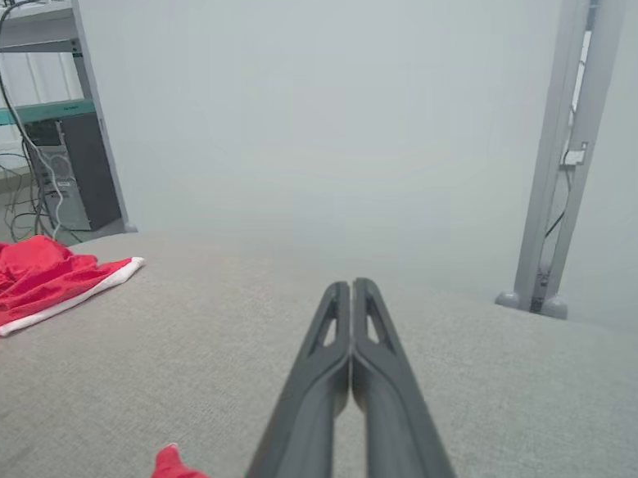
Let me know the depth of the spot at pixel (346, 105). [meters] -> Roughly 0.718 m
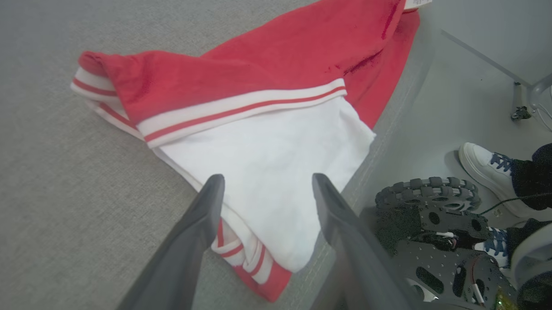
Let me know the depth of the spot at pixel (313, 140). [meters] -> Roughly 0.177 m
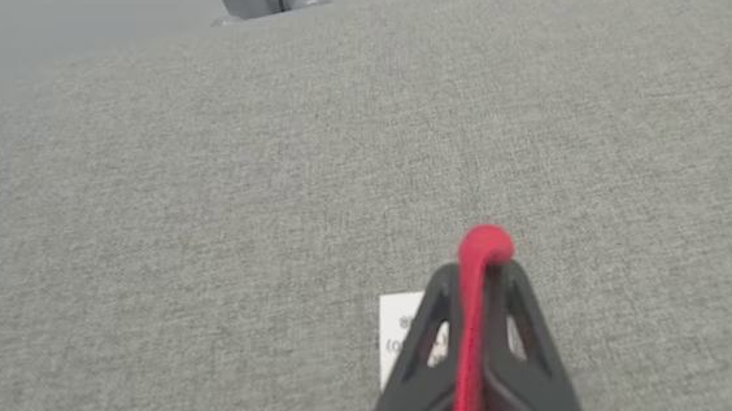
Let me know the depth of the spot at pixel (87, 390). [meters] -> Roughly 0.145 m
